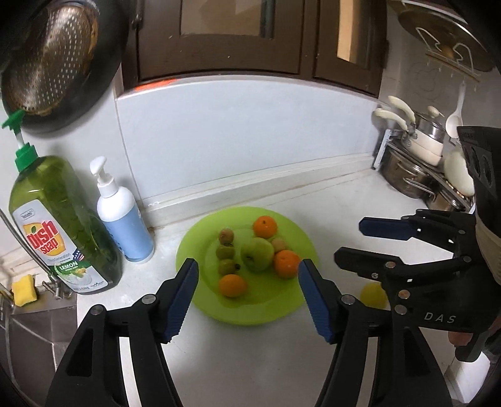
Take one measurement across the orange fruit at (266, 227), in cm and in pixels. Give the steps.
True size ≈ 4.2 cm
Edge pixels: (252, 227), (277, 227)
Size in pixels = 277 - 252 = 25 px
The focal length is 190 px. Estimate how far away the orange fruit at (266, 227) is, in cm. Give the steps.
Distance from the camera = focal length · true size / size in pixels = 190 · 4.2 / 25 = 31.9 cm
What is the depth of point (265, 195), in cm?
43.3
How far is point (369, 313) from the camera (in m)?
0.063
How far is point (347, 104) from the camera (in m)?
0.378
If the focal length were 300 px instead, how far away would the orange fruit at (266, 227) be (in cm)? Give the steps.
Distance from the camera = focal length · true size / size in pixels = 300 · 4.2 / 25 = 50.4 cm
